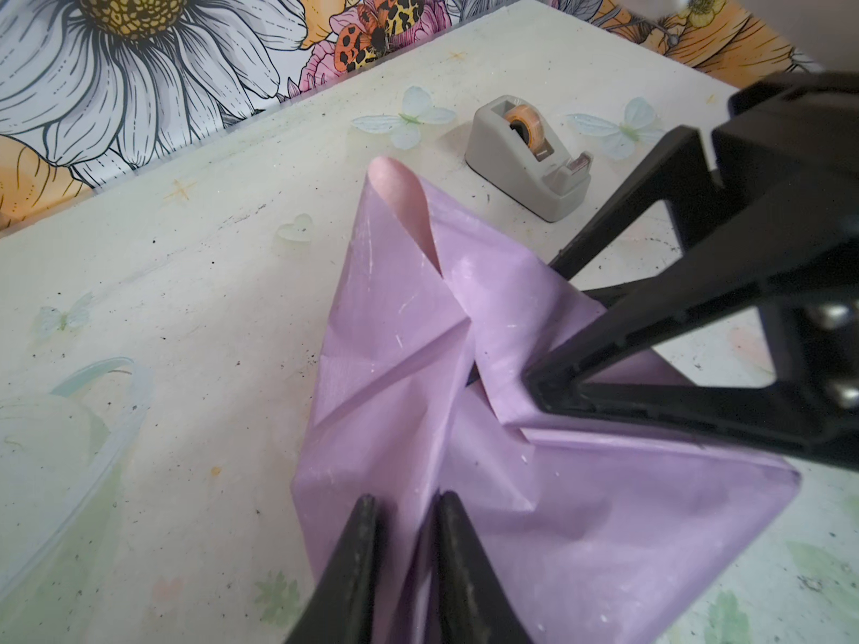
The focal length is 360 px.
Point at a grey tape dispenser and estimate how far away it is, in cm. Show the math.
Pixel: (526, 156)
Opposite edges: (473, 116), (584, 197)
Apparent size = √((584 − 473)² + (197 − 116)²) = 137 px
True size ≈ 12.4 cm
Depth = focal length × true size / apparent size = 360 × 12.4 / 137 = 32.6 cm
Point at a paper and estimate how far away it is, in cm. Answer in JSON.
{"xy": [409, 334], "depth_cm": 10.3}
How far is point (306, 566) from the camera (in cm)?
20.6
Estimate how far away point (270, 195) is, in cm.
36.0
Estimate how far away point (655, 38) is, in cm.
53.0
